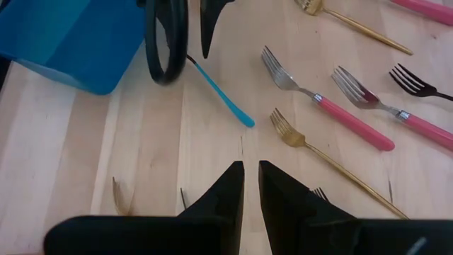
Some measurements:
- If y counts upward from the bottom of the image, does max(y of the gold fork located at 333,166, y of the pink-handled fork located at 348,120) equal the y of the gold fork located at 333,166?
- No.
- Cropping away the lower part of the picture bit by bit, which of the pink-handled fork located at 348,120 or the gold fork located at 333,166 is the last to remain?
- The pink-handled fork.
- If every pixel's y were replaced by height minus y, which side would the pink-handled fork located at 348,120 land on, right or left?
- Right.
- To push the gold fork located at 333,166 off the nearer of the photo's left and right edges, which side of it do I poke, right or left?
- Left.
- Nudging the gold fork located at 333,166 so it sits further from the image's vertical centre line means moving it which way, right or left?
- Right.
